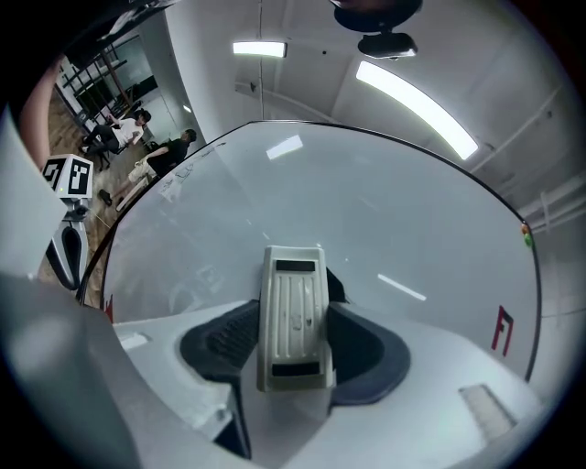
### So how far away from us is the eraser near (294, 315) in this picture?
8.9 cm.

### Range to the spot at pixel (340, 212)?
18.1 cm.

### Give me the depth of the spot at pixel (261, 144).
38.1 cm.

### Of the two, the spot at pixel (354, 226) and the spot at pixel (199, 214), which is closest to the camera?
The spot at pixel (354, 226).

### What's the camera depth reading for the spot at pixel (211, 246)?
18.6 cm.

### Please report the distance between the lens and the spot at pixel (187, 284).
15.7 cm.

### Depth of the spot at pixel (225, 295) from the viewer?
14.3 cm.

